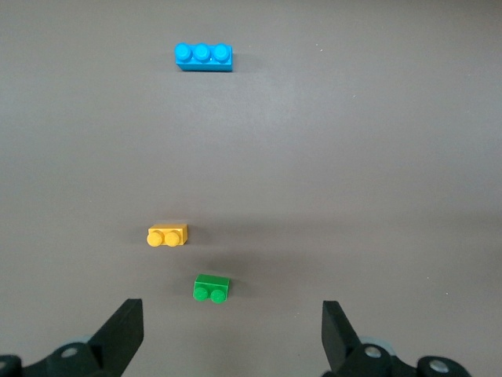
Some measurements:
tool tip to the yellow block at pixel <171, 235>, distance please
A rough figure will do. Spell it out.
Answer:
three hundred eighty-nine millimetres
